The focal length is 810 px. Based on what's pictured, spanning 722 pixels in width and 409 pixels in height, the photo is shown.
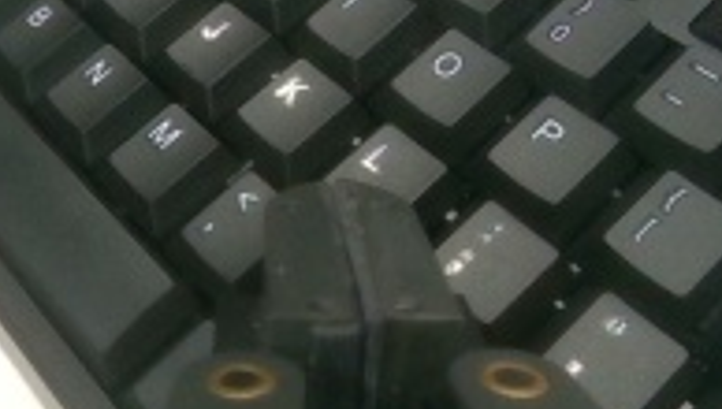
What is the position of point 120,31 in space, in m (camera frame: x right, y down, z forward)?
(-0.042, -0.030, 0.138)

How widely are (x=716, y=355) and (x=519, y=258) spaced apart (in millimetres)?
26

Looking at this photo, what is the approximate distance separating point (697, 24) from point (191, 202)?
0.262ft

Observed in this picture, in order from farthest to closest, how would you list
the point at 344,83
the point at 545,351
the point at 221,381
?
the point at 344,83
the point at 545,351
the point at 221,381

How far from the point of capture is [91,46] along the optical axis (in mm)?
136

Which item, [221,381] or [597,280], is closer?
[221,381]

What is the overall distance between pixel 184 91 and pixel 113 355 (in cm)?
4.6

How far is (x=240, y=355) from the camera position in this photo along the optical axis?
0.071m

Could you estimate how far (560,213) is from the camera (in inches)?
4.42

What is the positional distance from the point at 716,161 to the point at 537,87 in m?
0.027

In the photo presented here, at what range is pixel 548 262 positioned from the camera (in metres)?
0.109

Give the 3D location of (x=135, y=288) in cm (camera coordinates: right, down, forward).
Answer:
(-3.2, 1.2, 11.3)

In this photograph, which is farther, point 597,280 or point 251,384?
point 597,280

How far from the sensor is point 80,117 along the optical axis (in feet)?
0.417

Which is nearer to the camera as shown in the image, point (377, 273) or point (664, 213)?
point (377, 273)

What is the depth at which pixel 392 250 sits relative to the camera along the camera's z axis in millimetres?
84

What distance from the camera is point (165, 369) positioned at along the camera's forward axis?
0.345 feet

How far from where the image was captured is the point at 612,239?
0.357ft

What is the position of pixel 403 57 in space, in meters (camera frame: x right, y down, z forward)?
(0.006, -0.023, 0.130)

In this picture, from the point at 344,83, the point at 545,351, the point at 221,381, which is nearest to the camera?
the point at 221,381

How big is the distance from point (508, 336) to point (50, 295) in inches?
2.55

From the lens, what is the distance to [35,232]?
0.120 m
